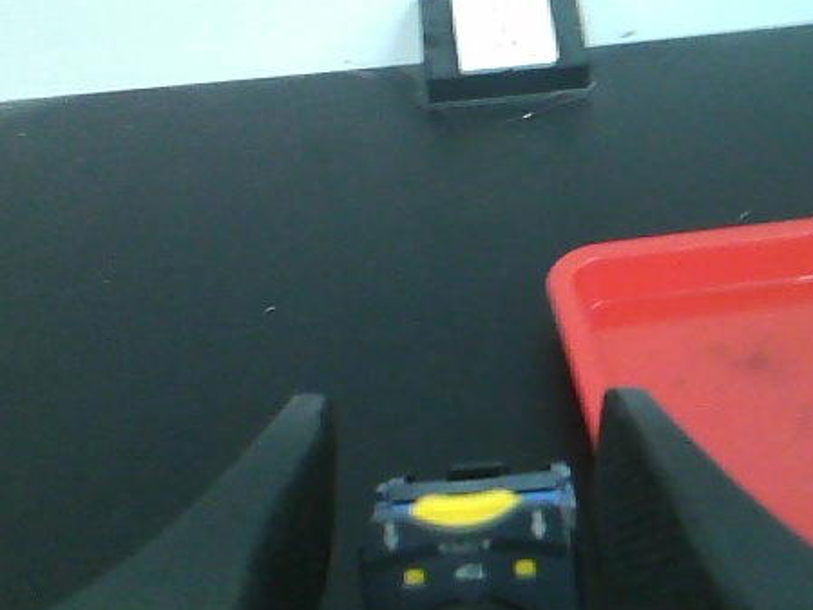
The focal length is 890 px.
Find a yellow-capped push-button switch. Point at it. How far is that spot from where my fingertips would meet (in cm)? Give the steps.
Where the fingertips would meet: pixel (475, 452), depth: about 12.0 cm
Yellow-capped push-button switch: pixel (446, 511), depth: about 11.6 cm
Ahead = object depth - fingertip depth = 11.6 - 12.0 = -0.4 cm
Right of the fingertips: about -0.4 cm
Down from the fingertips: about 0.6 cm
Total distance = sqrt(ahead^2 + right^2 + down^2) = sqrt((-0.4)^2 + (-0.4)^2 + 0.6^2) = 0.8 cm
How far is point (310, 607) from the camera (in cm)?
10.3
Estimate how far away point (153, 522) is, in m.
0.440
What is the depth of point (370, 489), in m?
0.451
